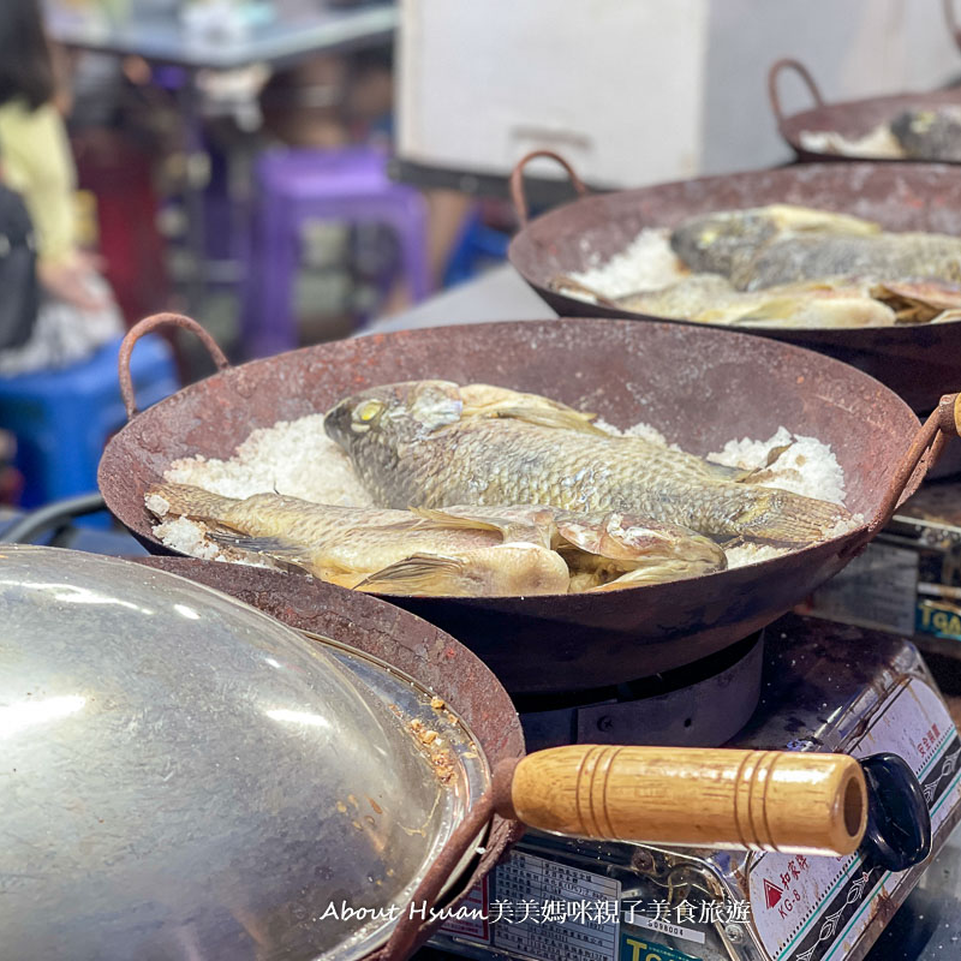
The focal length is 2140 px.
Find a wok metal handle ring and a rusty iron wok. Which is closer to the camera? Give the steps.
Wok metal handle ring: at (905, 477), depth ≈ 104.7 cm
Rusty iron wok: at (585, 380), depth ≈ 127.9 cm
Depths: 104.7 < 127.9
Answer: wok metal handle ring
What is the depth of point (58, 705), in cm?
84.9
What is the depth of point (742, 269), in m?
1.498
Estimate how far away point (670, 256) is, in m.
1.565
